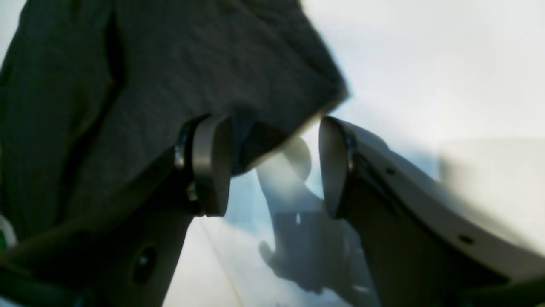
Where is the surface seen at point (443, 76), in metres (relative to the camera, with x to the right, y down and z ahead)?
(0.071, -0.032, 0.096)

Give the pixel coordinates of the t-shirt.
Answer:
(192, 64)

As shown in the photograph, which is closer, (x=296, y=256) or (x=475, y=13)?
(x=475, y=13)

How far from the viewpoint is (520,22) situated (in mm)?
84

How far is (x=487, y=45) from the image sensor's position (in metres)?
0.089

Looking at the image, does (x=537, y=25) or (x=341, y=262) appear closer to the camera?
(x=537, y=25)

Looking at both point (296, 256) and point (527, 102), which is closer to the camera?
point (527, 102)

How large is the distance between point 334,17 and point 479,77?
0.221 feet

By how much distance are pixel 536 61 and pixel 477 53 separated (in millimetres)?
18

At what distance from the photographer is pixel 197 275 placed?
17.4cm

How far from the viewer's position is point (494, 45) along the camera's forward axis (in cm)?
8.8

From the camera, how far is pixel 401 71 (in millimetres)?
103

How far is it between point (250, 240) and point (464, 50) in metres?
0.144

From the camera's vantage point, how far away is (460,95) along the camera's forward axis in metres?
0.094

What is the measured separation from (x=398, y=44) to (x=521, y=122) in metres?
0.055

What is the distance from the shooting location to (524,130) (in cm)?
8.5

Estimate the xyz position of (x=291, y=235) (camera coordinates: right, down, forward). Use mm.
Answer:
(11, 47, 135)

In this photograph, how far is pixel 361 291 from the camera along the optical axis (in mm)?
119
